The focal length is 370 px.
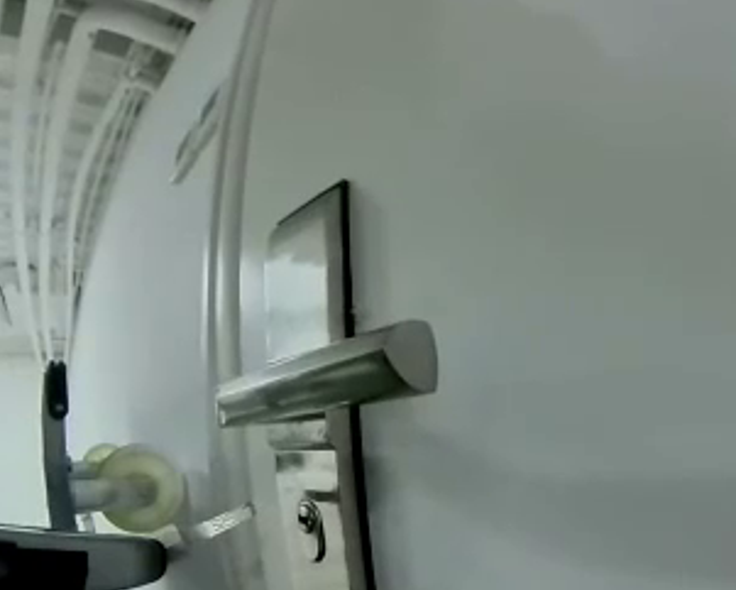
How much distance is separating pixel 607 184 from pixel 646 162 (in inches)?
0.66

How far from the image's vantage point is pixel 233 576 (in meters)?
0.294

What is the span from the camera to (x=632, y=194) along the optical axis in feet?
0.383

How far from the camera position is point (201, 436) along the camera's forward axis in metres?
0.402

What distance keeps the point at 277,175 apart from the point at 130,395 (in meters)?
0.705

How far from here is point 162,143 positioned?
875 mm

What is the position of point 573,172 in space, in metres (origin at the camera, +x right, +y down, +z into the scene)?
(0.077, -0.052, 0.135)

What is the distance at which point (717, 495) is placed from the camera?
7.0 cm

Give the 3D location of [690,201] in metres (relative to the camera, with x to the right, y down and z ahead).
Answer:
(0.105, -0.040, 0.101)

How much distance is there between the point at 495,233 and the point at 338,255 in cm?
9.3

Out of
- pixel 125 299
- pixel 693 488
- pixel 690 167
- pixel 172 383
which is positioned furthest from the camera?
pixel 125 299

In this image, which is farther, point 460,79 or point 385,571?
point 460,79

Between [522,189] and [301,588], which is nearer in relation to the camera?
[522,189]

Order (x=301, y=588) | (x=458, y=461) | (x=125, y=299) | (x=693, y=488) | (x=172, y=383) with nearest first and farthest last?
(x=693, y=488), (x=458, y=461), (x=301, y=588), (x=172, y=383), (x=125, y=299)

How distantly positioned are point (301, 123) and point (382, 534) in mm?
287

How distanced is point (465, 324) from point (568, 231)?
2.21 inches

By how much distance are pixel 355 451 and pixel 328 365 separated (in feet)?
0.317

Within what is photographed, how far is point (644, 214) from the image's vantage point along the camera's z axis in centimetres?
11.2

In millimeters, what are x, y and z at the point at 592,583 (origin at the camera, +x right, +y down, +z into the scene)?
(79, 100, 88)

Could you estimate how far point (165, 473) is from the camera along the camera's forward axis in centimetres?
45.7

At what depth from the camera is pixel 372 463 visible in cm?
17.7

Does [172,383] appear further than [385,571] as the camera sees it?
Yes

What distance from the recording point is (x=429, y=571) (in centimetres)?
13.8
